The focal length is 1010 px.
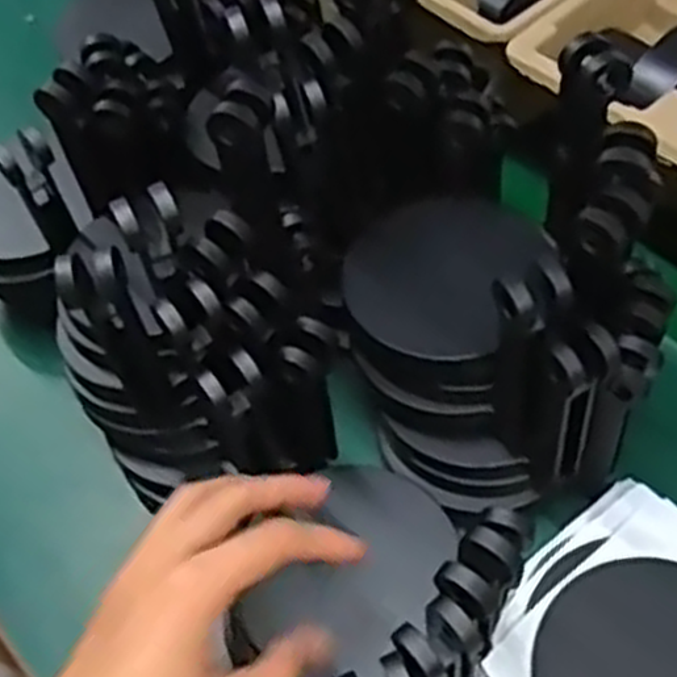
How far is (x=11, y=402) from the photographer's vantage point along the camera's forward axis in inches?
22.12

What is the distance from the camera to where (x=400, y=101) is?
458 millimetres

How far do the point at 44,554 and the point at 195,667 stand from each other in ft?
0.674

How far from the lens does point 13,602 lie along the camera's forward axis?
51.0cm

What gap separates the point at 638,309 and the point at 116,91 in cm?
27.2

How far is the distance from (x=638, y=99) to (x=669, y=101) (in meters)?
0.019

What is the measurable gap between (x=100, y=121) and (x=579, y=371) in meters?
0.262

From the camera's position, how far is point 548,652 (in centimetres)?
42.1

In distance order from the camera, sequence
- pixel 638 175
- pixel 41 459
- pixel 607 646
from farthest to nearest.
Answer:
pixel 41 459 → pixel 607 646 → pixel 638 175

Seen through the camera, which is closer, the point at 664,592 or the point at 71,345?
the point at 664,592

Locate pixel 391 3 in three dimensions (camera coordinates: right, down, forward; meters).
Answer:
(0.025, -0.162, 0.483)

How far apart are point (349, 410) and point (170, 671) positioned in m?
0.194

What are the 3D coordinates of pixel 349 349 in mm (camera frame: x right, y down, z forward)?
(5, 5, 505)

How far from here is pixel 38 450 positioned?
551 mm

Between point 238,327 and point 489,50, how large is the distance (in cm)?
23.6

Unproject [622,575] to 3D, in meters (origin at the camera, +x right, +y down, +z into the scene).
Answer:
(0.119, 0.099, 0.434)

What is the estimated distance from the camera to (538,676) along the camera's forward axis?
0.417 m

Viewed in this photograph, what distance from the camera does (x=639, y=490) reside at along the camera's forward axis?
1.509 feet

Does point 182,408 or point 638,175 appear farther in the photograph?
point 182,408

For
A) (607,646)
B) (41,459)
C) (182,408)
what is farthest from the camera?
(41,459)

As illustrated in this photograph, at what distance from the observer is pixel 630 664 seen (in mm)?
417

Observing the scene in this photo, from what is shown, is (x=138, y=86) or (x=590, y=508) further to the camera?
(x=138, y=86)

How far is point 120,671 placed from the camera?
344mm
